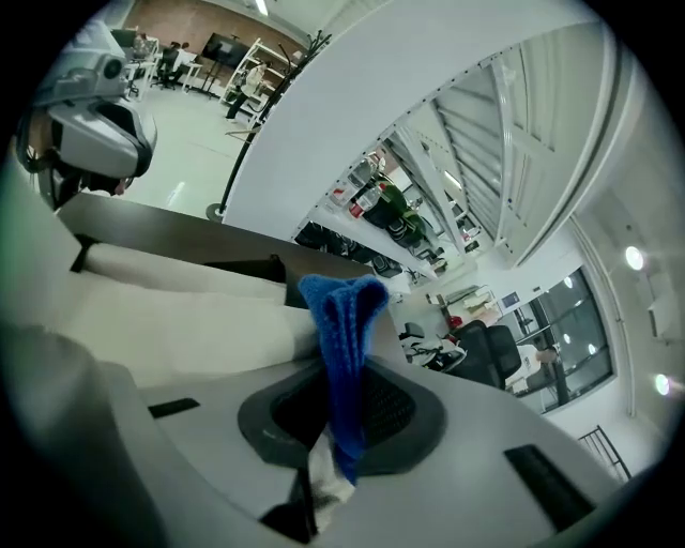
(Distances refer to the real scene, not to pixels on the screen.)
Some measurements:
Euclidean distance the spot at pixel (301, 173) to the spot at pixel (404, 227) ... 911 mm
closest between the spot at pixel (401, 350) and the spot at pixel (493, 238) ... the spot at pixel (401, 350)
spatial distance the spot at pixel (419, 354) to the spot at pixel (493, 238) ... 1638 mm
the spot at pixel (294, 183) distance from viewpoint ... 366 mm
the spot at pixel (404, 227) distance from viewpoint ... 1091 mm
camera-nearest of the spot at pixel (301, 173) and the spot at pixel (419, 354) ... the spot at pixel (301, 173)
